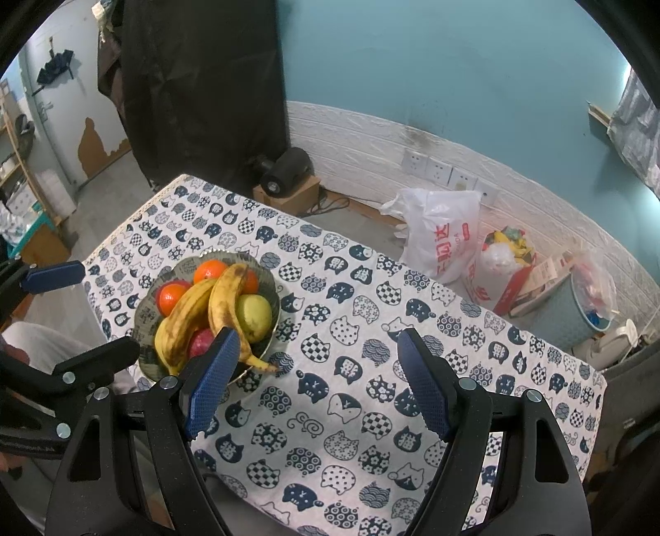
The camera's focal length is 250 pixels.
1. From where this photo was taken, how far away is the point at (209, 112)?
Approximately 64 cm
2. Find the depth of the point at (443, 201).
Approximately 69 cm
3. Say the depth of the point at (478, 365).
Approximately 31 cm
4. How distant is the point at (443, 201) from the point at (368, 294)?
Approximately 50 cm
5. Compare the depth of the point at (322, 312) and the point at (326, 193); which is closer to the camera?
The point at (322, 312)
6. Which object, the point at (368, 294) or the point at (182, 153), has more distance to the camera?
The point at (182, 153)
